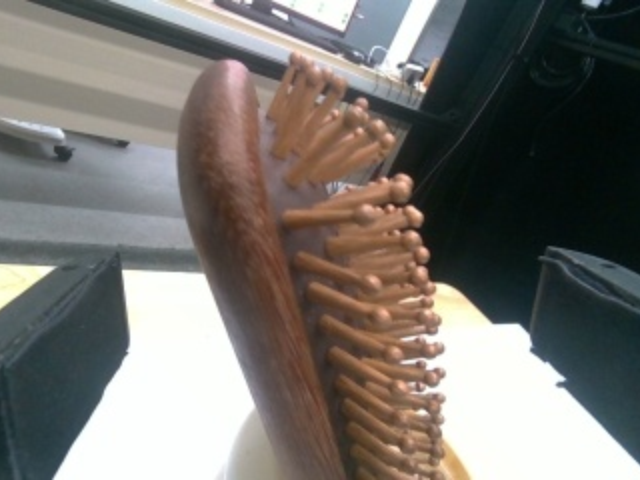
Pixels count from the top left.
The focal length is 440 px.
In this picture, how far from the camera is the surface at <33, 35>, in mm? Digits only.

987

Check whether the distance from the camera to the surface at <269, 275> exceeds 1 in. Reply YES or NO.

YES

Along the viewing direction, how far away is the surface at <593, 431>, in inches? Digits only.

16.2

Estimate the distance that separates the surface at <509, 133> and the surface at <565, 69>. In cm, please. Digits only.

21.2

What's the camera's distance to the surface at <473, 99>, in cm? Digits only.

126.5

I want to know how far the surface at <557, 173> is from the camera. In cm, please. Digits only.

127.9

